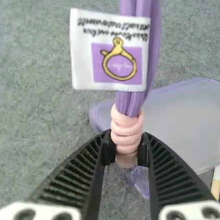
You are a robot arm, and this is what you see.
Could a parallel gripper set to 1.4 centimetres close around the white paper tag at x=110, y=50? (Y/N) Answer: N.
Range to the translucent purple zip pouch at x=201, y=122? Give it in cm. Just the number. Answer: 30.3
